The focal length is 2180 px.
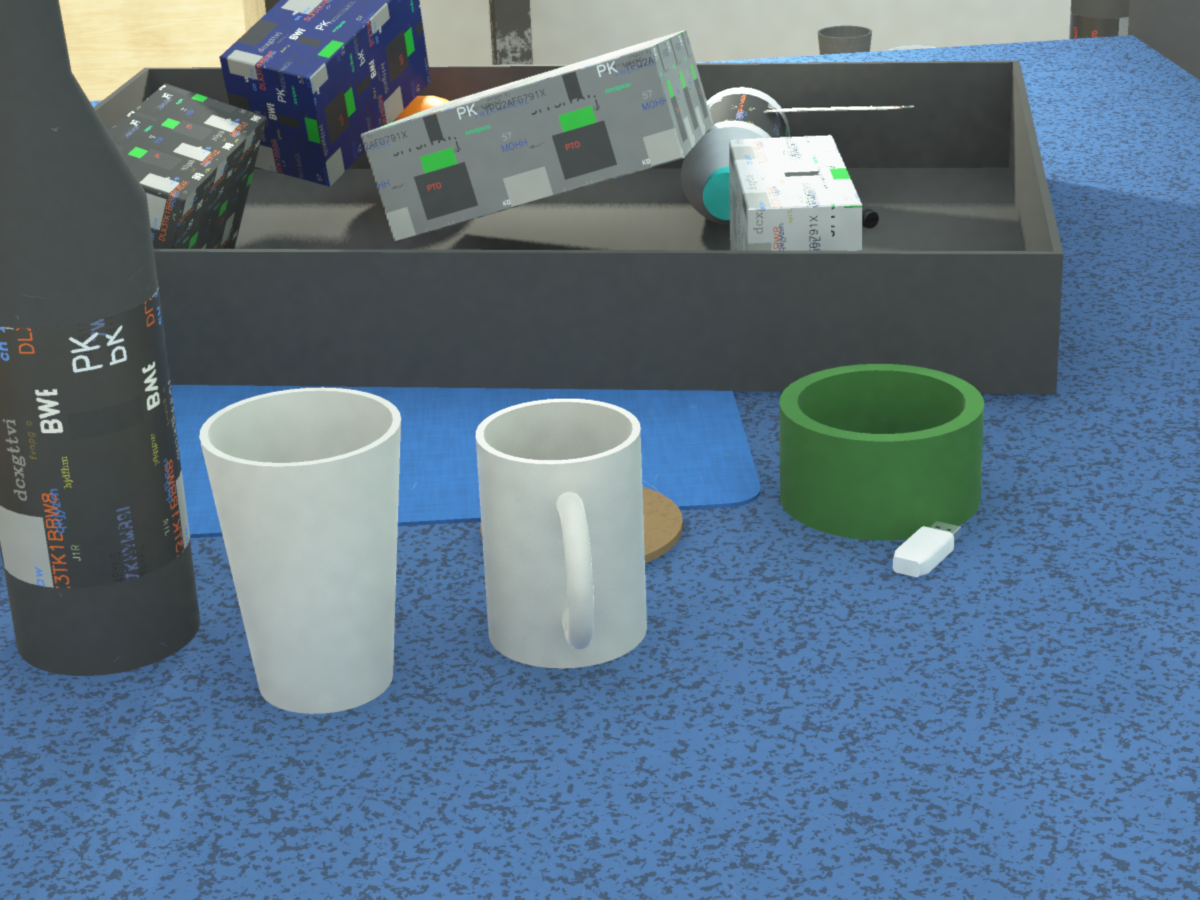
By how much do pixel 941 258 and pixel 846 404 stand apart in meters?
0.108

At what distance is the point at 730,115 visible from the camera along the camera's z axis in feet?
4.497

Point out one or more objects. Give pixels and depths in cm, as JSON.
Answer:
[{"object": "cup", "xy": [311, 539], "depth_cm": 80.7}, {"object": "USB stick", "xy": [925, 549], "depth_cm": 93.4}]

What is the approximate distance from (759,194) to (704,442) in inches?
7.22

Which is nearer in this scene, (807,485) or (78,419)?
(78,419)

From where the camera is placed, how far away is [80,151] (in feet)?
2.667

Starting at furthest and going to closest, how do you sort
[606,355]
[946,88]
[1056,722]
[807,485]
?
[946,88]
[606,355]
[807,485]
[1056,722]

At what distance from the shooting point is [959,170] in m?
1.464

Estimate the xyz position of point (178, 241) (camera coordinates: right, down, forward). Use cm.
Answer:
(-22.7, -11.2, 117.2)

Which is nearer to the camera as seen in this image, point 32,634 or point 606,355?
point 32,634

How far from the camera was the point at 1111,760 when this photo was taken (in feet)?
2.602

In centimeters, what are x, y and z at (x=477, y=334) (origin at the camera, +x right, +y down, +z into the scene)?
(-6.4, -6.0, 113.2)

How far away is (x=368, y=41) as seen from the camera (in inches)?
53.13

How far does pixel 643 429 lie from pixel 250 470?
0.327m

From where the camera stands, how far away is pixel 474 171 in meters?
1.162

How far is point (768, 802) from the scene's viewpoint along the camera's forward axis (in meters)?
0.776

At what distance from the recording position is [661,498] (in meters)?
1.000

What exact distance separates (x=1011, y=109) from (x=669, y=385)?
1.441ft
